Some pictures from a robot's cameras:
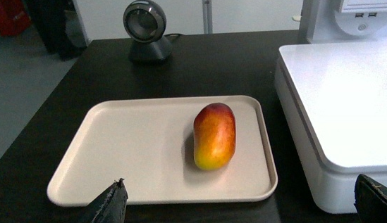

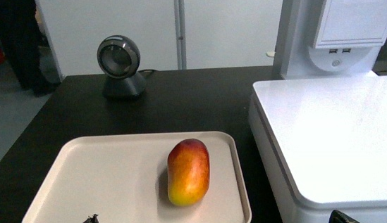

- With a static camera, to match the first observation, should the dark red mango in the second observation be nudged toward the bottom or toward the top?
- toward the top
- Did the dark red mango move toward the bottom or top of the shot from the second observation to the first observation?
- top
